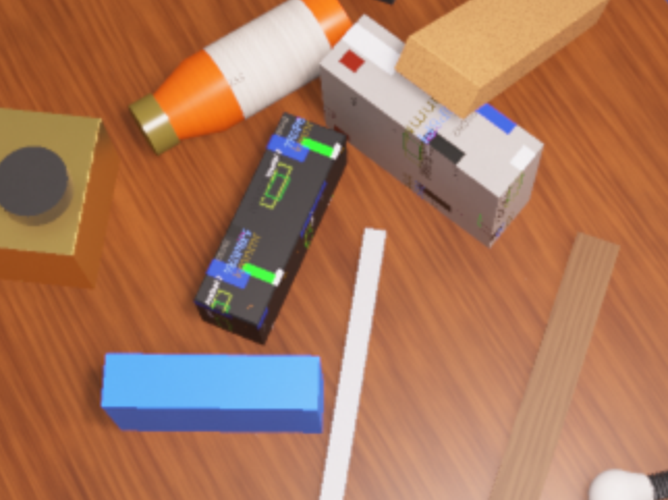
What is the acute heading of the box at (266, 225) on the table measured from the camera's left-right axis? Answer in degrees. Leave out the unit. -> 67
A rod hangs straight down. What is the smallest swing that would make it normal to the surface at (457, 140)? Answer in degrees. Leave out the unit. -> 0
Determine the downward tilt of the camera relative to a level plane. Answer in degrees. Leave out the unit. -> 71
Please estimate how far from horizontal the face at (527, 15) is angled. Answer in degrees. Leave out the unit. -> 35
